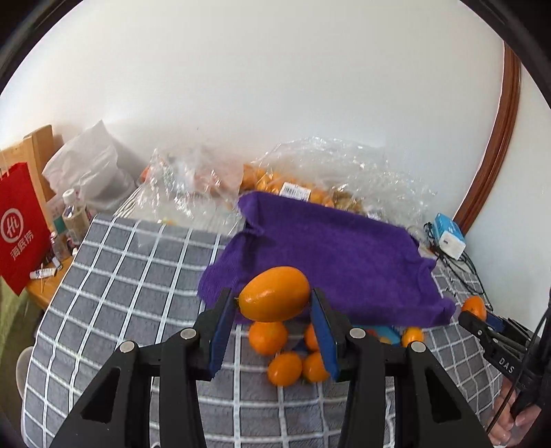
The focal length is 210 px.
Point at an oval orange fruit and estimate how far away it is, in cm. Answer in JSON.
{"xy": [278, 293], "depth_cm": 10.5}
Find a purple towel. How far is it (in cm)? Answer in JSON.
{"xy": [370, 270], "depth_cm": 32.2}
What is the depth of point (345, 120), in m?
0.41
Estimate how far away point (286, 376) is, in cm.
16.4
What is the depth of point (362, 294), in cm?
27.9
